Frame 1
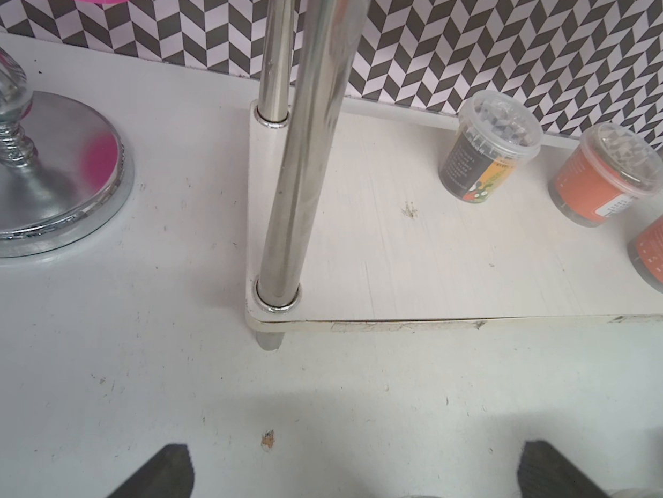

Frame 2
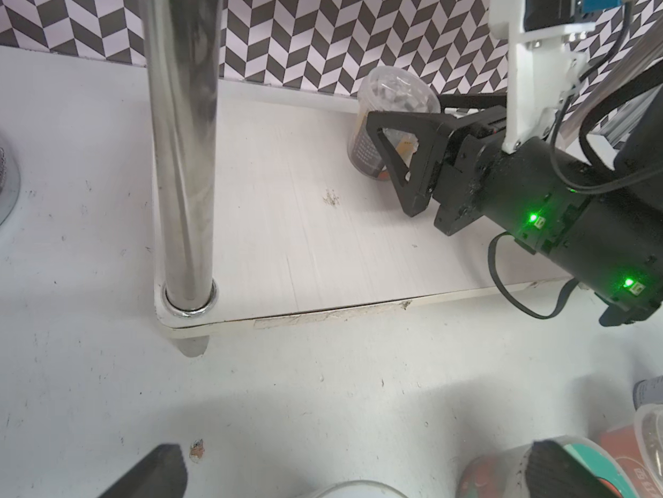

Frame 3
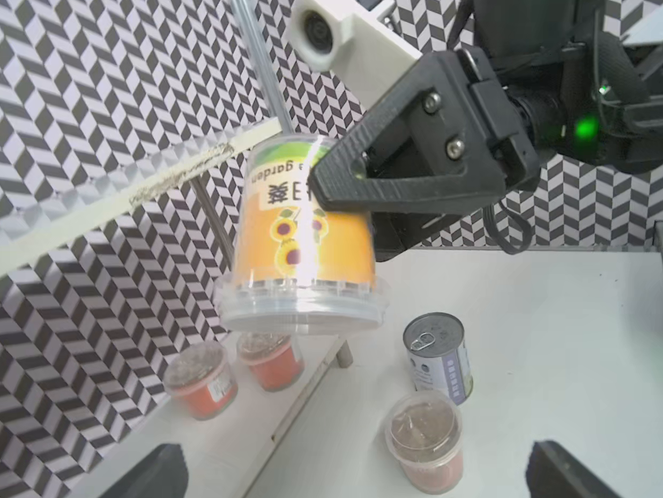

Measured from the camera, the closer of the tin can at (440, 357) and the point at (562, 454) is the point at (562, 454).
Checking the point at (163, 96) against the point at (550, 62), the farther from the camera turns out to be the point at (163, 96).
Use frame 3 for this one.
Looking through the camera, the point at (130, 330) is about 0.614 metres away.
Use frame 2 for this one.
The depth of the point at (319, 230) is 0.280 metres.
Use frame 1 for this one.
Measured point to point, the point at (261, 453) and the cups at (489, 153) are 0.264 metres apart.
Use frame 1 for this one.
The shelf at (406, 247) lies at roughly 0.280 metres from the camera.
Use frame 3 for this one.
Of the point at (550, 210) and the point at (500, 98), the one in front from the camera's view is the point at (500, 98).
